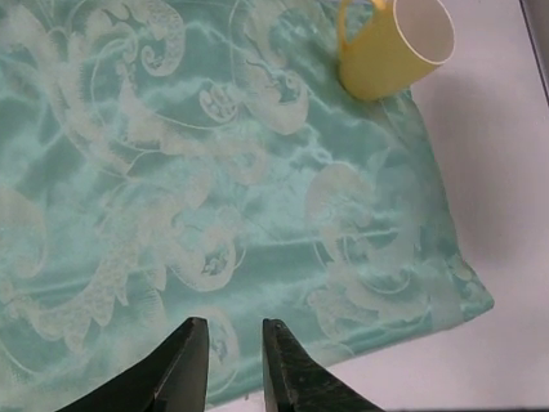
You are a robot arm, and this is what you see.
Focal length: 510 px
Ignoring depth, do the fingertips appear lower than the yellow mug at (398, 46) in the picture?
Yes
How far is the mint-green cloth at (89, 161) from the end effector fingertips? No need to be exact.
Approximately 12 inches
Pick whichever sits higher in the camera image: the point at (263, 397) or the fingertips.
The fingertips
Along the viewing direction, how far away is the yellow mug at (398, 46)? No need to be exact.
Approximately 18 inches
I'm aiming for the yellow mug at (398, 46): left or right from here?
Right
